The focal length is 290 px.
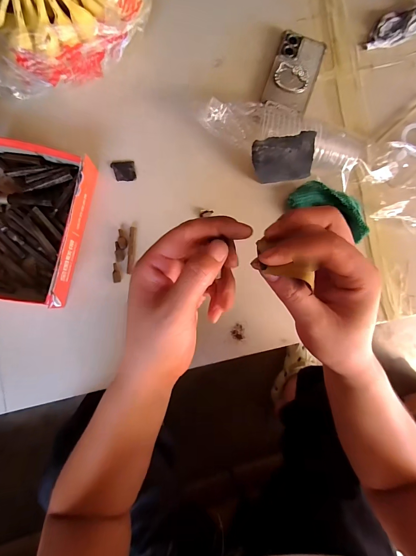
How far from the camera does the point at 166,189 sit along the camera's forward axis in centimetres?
45.4

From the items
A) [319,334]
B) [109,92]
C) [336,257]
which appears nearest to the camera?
[336,257]

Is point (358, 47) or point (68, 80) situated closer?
point (68, 80)

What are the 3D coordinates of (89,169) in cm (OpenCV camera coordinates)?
(-16.5, -15.0, 40.9)

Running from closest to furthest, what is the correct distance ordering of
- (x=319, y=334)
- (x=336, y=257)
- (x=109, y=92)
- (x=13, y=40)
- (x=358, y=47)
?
(x=336, y=257) < (x=319, y=334) < (x=13, y=40) < (x=109, y=92) < (x=358, y=47)

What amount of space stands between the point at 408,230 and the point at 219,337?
1.083 ft

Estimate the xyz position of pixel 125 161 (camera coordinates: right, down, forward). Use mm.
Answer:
(-126, -179, 449)

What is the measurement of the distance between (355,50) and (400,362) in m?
0.818

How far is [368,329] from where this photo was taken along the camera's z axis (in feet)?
0.700

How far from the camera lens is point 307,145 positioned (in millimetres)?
397

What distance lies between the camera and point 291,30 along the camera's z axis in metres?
0.477

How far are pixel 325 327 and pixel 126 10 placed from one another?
0.451 m

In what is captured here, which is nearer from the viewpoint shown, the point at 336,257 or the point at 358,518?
the point at 336,257

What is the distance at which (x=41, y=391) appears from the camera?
1.385 ft

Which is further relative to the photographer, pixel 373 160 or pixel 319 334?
pixel 373 160

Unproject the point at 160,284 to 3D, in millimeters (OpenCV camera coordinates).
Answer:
(-33, 4, 203)

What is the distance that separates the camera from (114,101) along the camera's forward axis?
1.470 ft

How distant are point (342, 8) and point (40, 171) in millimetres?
566

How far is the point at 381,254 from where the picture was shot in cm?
46.1

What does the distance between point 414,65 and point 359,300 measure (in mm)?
546

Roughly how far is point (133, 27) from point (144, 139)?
0.141 metres

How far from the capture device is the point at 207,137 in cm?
45.1

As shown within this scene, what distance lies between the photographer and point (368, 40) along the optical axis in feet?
1.615
